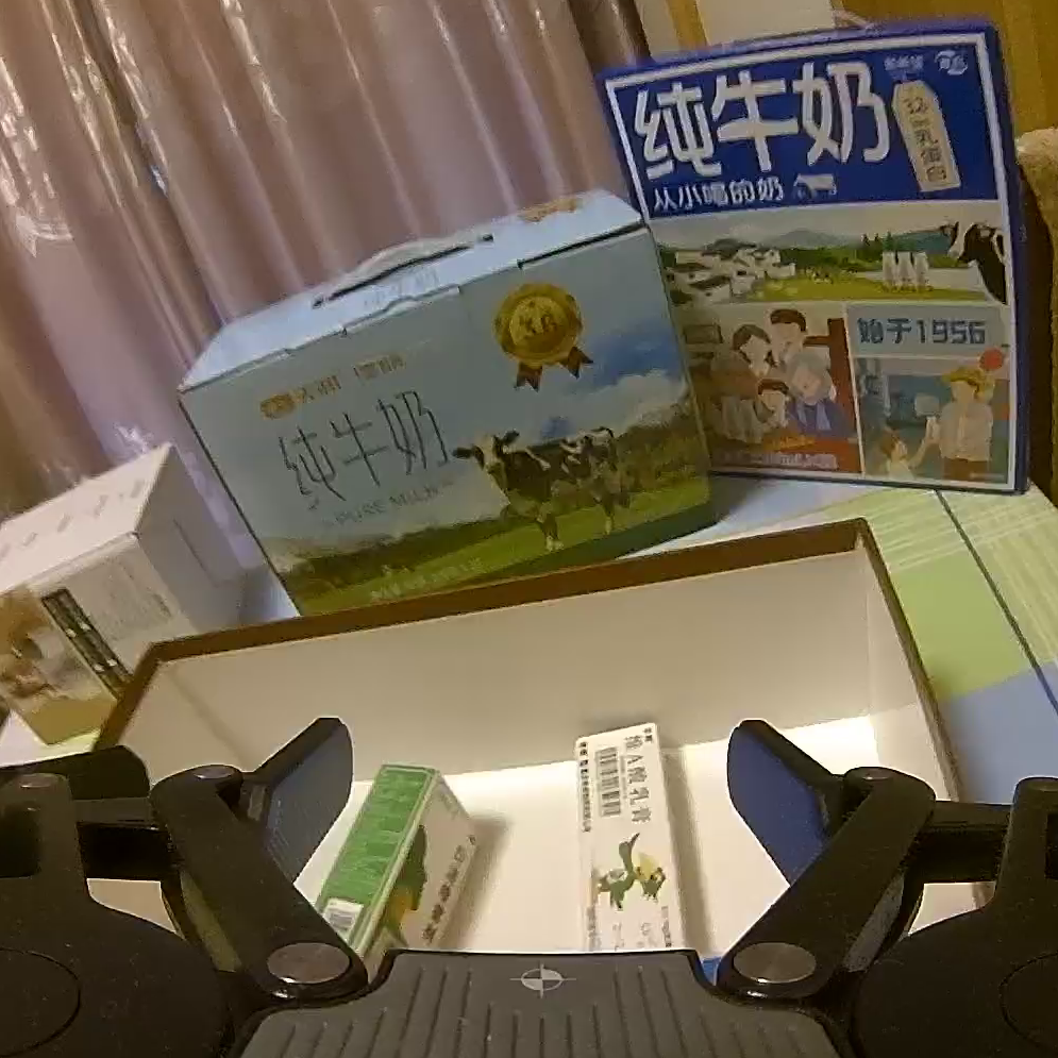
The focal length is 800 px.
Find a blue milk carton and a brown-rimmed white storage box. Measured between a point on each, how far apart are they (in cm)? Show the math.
Blue milk carton: pixel (480, 404), depth ≈ 43.5 cm
Brown-rimmed white storage box: pixel (480, 683), depth ≈ 35.8 cm
Gap in the image plane ≈ 14.0 cm
Depth gap = 43.5 - 35.8 = 7.7 cm
Distance = √(gap in the image plane² + depth gap²) = √(14.0² + 7.7²) = 16.0 cm
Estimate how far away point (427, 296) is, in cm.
40.0
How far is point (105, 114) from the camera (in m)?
1.070
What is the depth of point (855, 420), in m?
0.462
